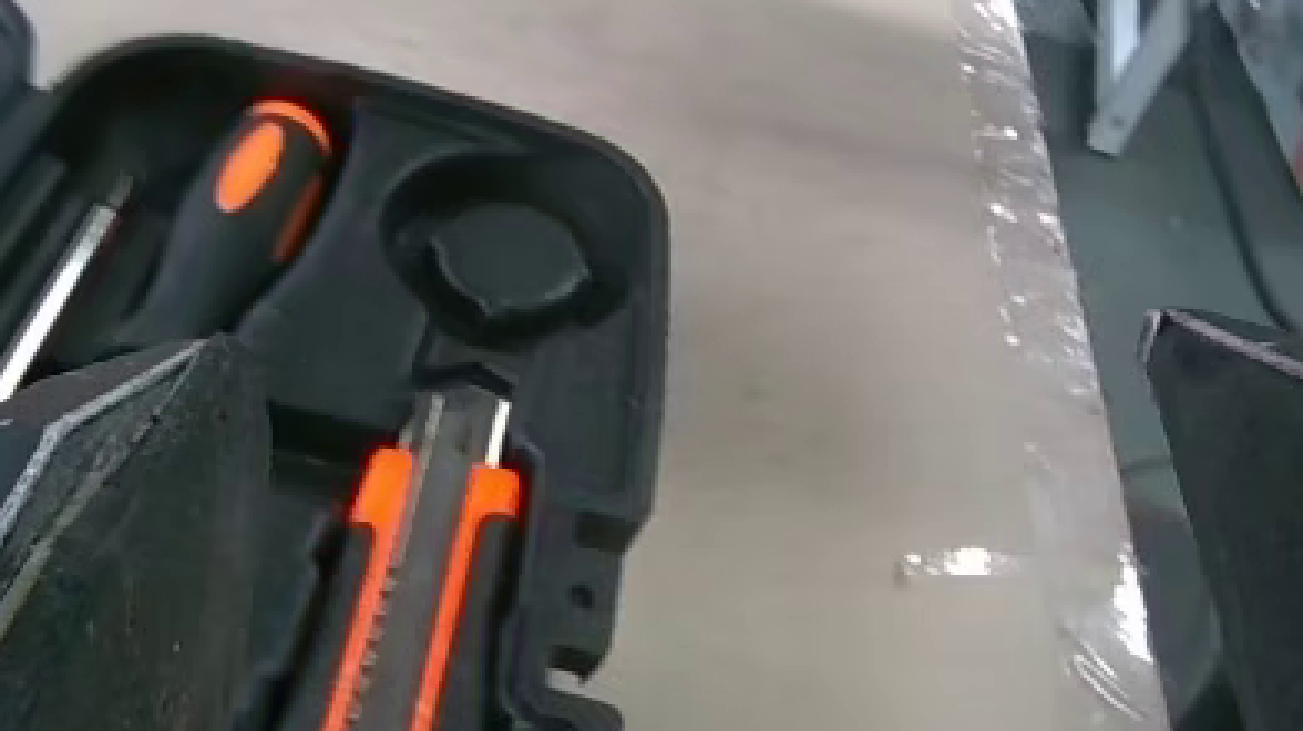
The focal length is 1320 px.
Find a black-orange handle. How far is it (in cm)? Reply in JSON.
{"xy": [244, 217], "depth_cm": 26.3}
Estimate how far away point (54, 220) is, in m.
0.27
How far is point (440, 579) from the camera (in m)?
0.22
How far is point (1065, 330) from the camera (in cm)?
31.9
